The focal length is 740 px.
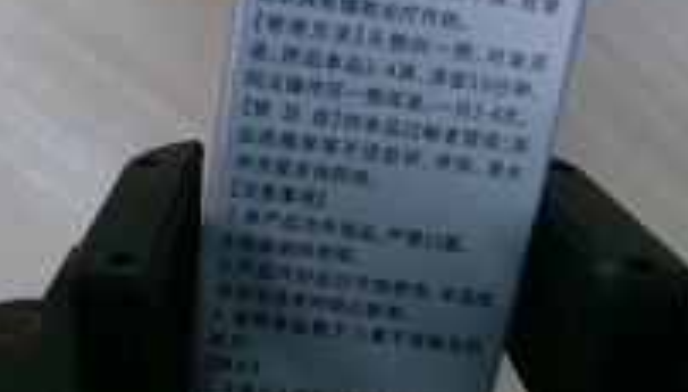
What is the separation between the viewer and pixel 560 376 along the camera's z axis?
0.268 ft

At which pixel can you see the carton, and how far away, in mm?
(393,107), 79 mm

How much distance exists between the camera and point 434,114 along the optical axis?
0.079m

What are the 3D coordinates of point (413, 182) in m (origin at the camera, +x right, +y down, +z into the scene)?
(0.007, -0.002, 0.080)

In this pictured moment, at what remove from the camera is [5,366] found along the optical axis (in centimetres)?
6.0

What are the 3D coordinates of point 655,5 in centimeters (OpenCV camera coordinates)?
(6.6, -4.1, 16.3)

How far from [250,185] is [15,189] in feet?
0.347

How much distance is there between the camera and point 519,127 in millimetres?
81

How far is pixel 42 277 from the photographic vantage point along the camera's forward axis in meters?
0.170

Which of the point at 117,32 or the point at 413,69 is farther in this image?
the point at 117,32

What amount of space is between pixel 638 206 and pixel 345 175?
117 mm

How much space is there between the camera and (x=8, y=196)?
6.43 inches

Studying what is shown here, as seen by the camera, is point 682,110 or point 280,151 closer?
point 280,151

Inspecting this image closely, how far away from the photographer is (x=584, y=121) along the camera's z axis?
0.556ft

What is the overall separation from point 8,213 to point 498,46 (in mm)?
129

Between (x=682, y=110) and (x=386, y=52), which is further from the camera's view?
(x=682, y=110)

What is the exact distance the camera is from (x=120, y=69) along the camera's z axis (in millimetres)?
157

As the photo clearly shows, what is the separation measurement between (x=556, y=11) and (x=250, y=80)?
1.27 inches
